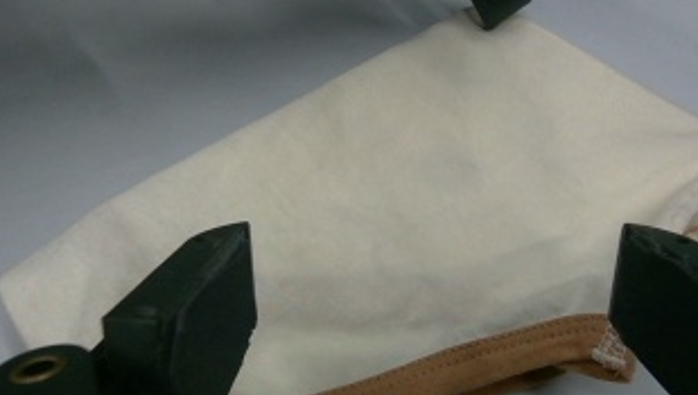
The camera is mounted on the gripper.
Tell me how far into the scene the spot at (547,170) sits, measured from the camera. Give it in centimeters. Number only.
18.5
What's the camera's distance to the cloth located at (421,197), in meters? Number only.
0.177
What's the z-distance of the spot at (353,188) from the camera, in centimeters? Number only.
18.1
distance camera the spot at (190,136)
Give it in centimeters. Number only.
20.0
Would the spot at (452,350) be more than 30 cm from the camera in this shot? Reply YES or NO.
NO.
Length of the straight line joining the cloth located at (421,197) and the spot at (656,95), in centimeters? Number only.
12.0
